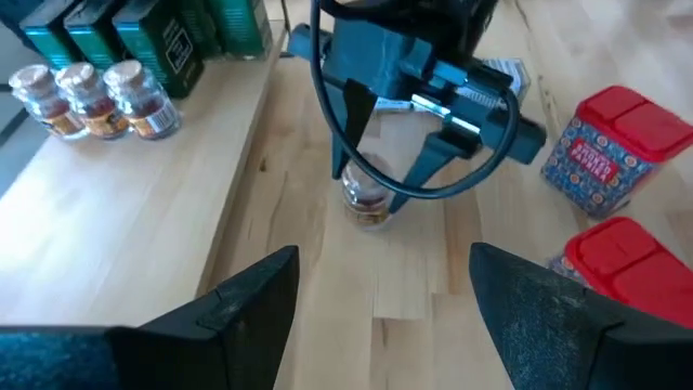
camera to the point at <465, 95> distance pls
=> Somewhere near 19.9 cm.
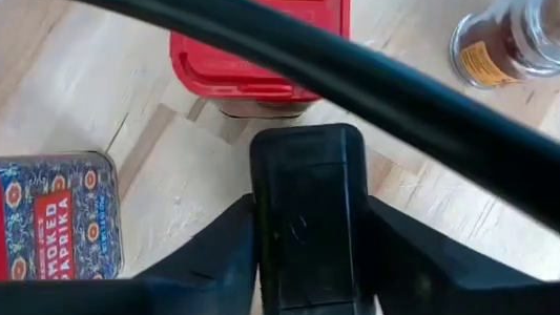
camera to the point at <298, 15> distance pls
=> Somewhere near 8.9 cm.
